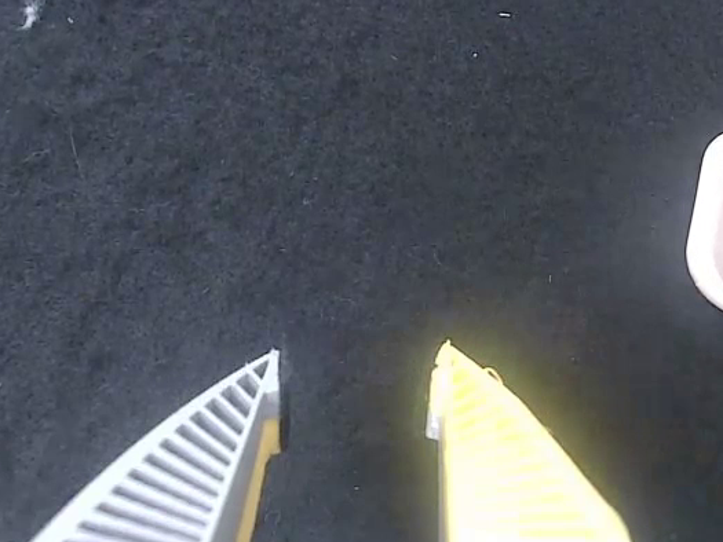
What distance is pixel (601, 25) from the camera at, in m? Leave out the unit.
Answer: 0.243
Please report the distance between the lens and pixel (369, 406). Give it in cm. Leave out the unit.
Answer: 18.1
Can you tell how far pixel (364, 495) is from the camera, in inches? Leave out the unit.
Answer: 6.8
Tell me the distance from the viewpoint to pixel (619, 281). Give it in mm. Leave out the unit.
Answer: 206
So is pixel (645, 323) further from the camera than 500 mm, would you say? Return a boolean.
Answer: false
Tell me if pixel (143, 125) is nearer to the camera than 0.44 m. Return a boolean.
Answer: true
